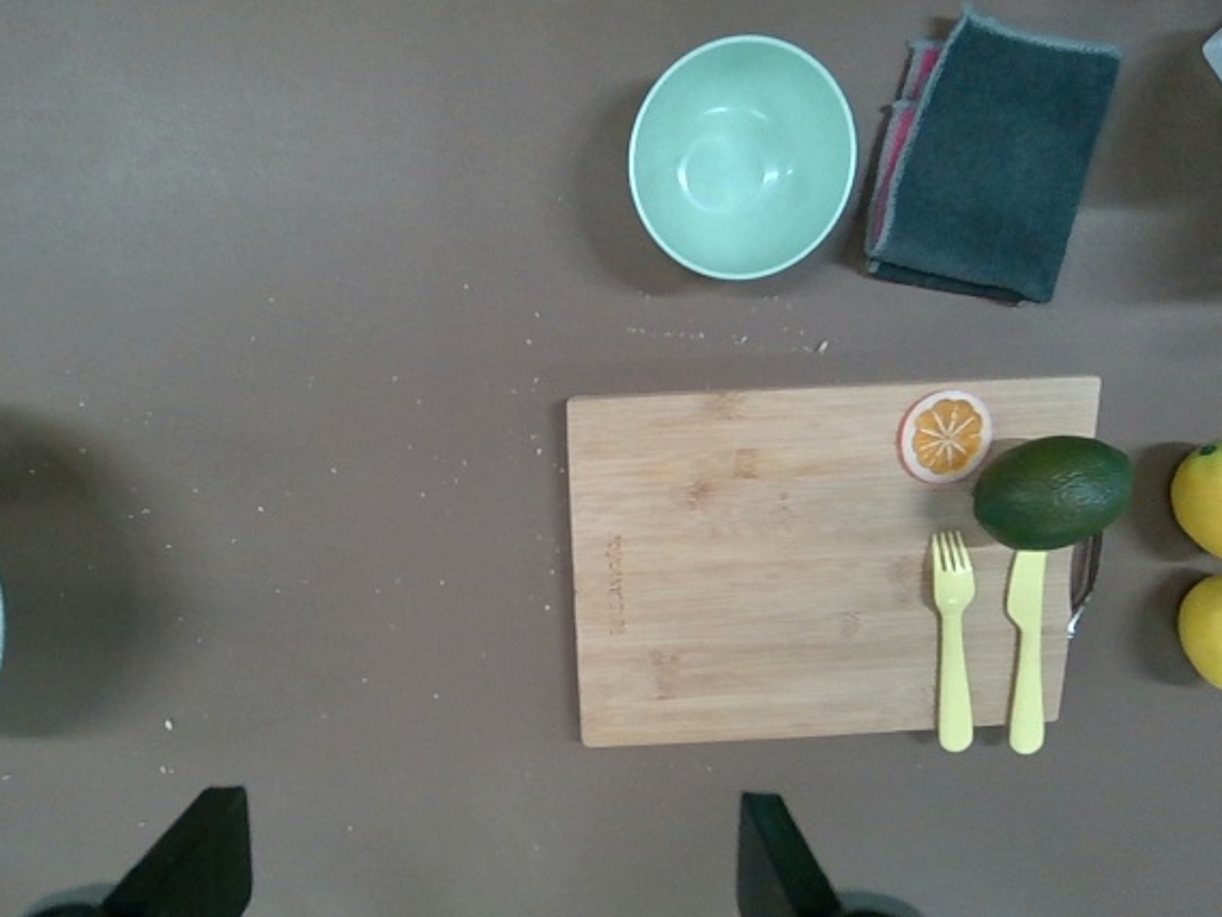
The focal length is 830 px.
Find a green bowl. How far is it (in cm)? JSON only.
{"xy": [746, 136], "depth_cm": 46.3}
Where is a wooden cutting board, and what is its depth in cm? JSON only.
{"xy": [750, 527], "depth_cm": 52.4}
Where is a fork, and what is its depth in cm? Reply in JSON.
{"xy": [954, 587], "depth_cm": 52.4}
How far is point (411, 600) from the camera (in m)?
0.551
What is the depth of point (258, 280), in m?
0.497
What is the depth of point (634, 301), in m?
0.502
